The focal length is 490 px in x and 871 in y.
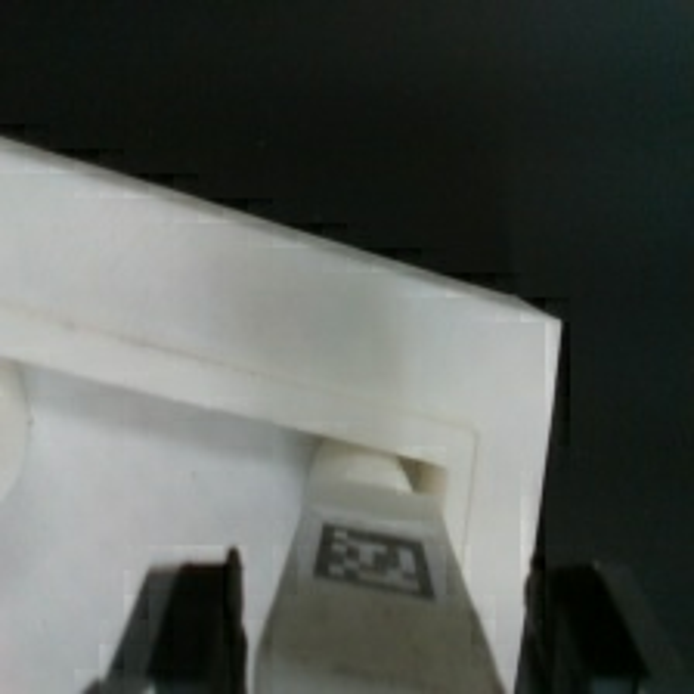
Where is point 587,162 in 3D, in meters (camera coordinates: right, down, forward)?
(0.077, -0.033, 0.160)

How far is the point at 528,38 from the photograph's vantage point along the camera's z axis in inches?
6.06

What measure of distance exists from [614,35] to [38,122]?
17.5 centimetres

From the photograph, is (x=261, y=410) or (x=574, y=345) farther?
(x=574, y=345)

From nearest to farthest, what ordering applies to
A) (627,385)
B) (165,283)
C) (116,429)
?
(165,283) < (116,429) < (627,385)

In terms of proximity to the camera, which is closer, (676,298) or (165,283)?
(165,283)

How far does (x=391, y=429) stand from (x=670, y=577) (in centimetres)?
12.3

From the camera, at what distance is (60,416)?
5.78 inches

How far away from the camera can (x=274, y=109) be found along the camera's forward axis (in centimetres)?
14.6

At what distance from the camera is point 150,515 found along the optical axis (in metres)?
0.153

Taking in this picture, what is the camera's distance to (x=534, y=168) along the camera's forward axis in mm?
158

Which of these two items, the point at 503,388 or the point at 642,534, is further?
the point at 642,534

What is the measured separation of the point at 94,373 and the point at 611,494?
0.544 feet

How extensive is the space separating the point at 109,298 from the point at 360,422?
6.5cm

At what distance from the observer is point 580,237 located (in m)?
0.162

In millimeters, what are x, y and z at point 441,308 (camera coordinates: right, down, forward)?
(24, -5, 130)

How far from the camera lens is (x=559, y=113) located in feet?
0.517

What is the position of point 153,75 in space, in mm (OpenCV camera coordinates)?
(-57, -43, 141)

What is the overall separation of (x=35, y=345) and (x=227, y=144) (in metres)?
0.058

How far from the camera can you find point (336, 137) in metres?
0.150

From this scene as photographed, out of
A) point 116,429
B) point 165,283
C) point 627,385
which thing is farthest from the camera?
point 627,385

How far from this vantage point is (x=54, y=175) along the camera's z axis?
11.6 cm

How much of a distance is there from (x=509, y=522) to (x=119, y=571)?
0.390ft
